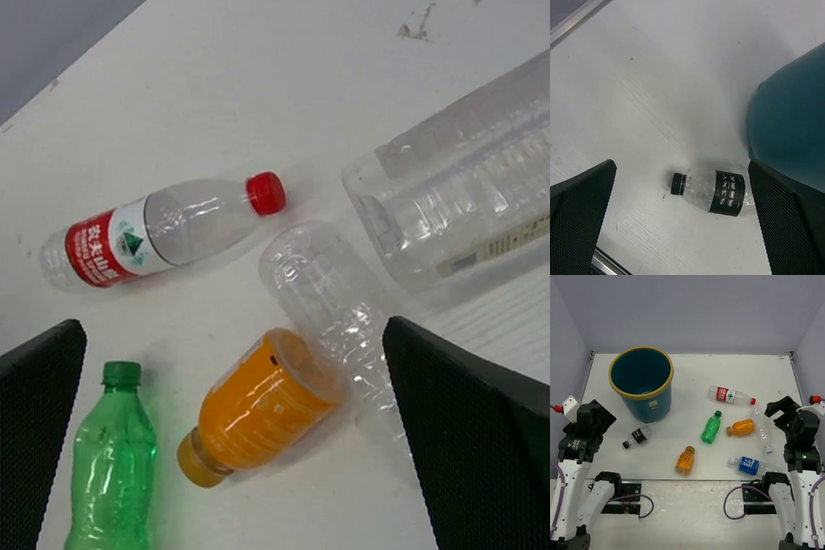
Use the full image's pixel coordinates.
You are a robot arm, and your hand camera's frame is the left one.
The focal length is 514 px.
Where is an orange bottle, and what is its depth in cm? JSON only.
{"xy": [255, 408], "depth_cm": 31.2}
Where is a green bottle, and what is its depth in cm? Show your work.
Position in the image: (109, 467)
Edges: (73, 458), (157, 461)
Size in pixels = √((157 − 73)² + (461 − 458)²) = 84 px
Actual size ≈ 6.3 cm
Distance = focal length × actual size / size in pixels = 514 × 6.3 / 84 = 38.5 cm
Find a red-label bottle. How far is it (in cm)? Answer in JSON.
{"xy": [152, 230], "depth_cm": 39.8}
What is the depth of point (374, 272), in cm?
36.4
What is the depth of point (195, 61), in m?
0.51
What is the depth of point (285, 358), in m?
0.31
